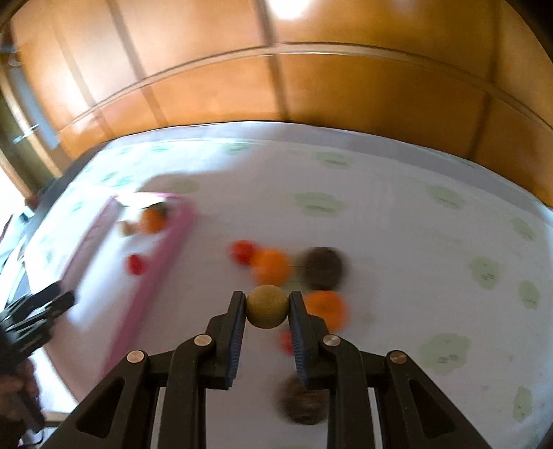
Prompt: How big is the depth gap between the spot at pixel (161, 76) and the tan ball fruit at (266, 310)?
A: 12 inches B: 7 inches
Response: A

Prompt: What depth would a depth sensor at the camera report for the spot at pixel (147, 122)?
A: 42 inches B: 80 inches C: 22 inches D: 153 inches
Response: C

Prompt: Tell me if the spot at pixel (164, 225) is nearer to the camera than 30 inches.
A: Yes B: No
Response: A

Prompt: Compute the depth of the spot at pixel (174, 188) in camera coordinates.
A: 13 inches B: 132 inches C: 28 inches D: 61 inches
Response: A

Prompt: How far away does the spot at pixel (286, 334) sit from the point where this was shot?
A: 7 inches B: 31 inches C: 14 inches
Response: A

Prompt: In the actual world, the tan ball fruit at (266, 310) is how far from the spot at pixel (147, 122)?
A: 60 inches B: 28 inches
Response: B

Prompt: Estimate the distance between the camera and the spot at pixel (330, 168).
A: 37 inches B: 7 inches C: 21 inches D: 12 inches
Response: D

Prompt: How far off is the spot at pixel (432, 342) from whoever took this picture?
A: 11 inches B: 6 inches
Response: B

